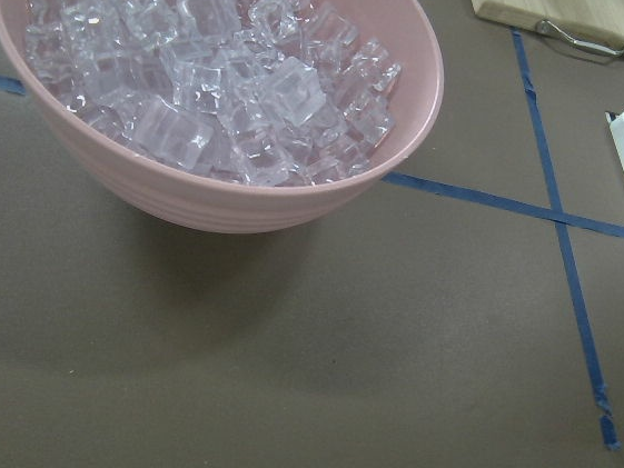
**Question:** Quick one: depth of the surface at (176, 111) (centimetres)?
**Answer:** approx. 23.0 cm

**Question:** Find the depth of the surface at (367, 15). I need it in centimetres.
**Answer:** approx. 30.0 cm

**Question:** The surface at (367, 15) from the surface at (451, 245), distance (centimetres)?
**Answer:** approx. 14.9 cm

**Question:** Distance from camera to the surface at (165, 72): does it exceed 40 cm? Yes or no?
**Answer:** no

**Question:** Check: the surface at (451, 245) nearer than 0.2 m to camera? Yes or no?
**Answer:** no

